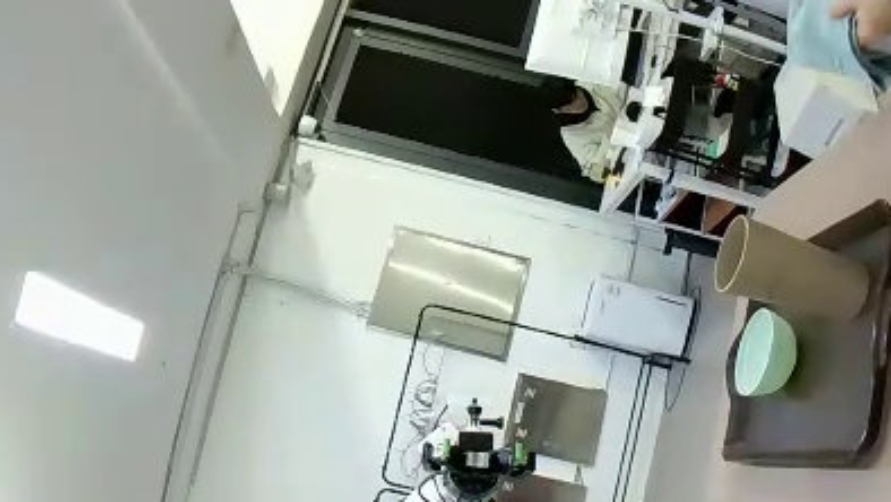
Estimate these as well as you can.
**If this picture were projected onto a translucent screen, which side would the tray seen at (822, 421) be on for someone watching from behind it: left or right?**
left

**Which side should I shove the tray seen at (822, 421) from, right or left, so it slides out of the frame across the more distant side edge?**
right

